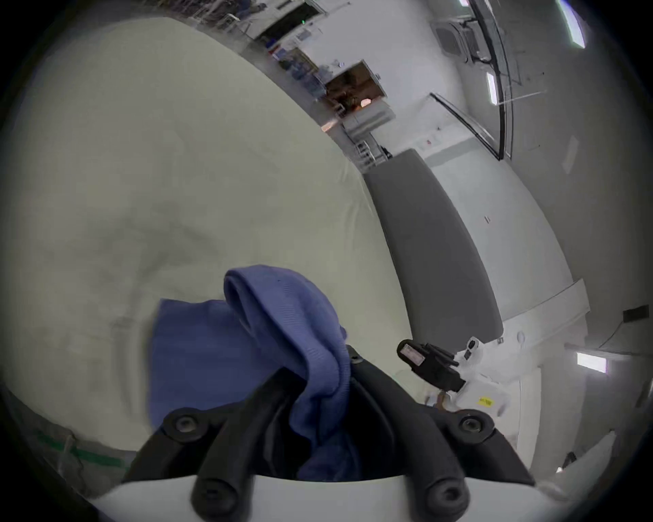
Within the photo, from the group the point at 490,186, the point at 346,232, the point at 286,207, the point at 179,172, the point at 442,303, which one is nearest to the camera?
the point at 179,172

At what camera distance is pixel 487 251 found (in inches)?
195.91

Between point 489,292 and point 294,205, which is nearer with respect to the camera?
point 294,205

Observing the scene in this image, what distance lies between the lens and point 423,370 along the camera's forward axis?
0.26m

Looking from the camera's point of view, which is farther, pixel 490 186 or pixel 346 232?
pixel 490 186

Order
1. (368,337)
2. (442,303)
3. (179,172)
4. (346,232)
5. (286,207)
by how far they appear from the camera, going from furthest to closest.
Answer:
1. (442,303)
2. (346,232)
3. (368,337)
4. (286,207)
5. (179,172)

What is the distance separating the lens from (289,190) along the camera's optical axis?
20.17 inches

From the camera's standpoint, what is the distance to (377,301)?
716 mm

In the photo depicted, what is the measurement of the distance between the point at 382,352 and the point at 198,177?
702 mm

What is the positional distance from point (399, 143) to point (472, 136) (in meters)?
3.21

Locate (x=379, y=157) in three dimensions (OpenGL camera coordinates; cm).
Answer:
(192.3, 380.6, -623.5)

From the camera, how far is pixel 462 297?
0.84 m

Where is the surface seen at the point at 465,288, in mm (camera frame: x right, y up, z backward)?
(721, -142, -840)

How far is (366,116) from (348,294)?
691.2cm

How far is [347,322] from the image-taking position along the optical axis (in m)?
0.50

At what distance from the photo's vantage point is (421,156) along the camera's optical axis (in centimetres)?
640.8

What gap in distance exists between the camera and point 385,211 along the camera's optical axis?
1.28 meters

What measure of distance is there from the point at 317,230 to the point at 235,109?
47.0 centimetres

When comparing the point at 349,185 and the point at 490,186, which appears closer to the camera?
the point at 349,185

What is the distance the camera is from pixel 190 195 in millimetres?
255

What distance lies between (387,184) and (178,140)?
134.8cm

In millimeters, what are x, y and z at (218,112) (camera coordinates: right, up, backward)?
(-292, 403, -365)

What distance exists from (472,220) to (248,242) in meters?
7.50
